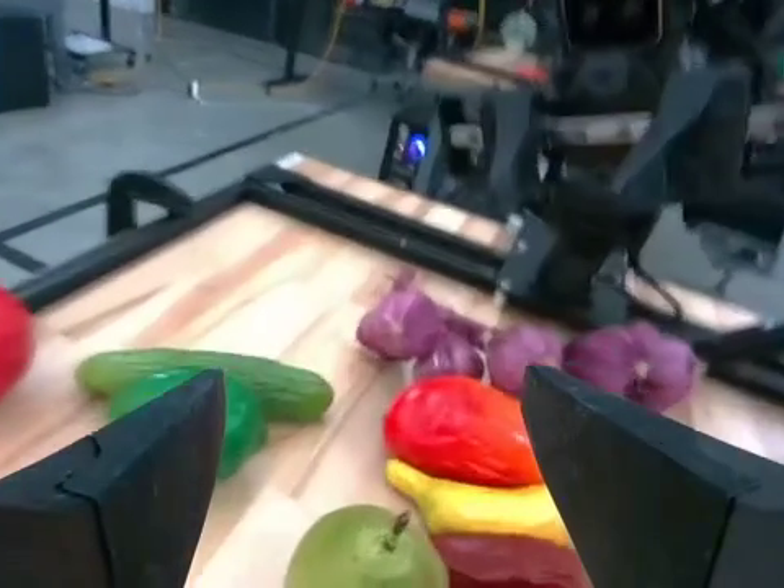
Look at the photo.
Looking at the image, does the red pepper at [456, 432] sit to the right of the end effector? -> yep
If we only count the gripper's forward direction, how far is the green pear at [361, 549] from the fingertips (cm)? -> About 7.1 centimetres, forward only.
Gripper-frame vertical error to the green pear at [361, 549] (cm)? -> The gripper's vertical error to the green pear at [361, 549], expressed in its own frame, is 11.4 centimetres down.
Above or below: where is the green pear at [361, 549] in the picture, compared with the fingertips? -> In the picture, the green pear at [361, 549] is below the fingertips.
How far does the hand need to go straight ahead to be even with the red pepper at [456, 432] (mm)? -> About 172 millimetres.
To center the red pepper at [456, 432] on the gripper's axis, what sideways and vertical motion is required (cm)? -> It's 6.7 centimetres to the right and 12.6 centimetres down in the gripper's frame.
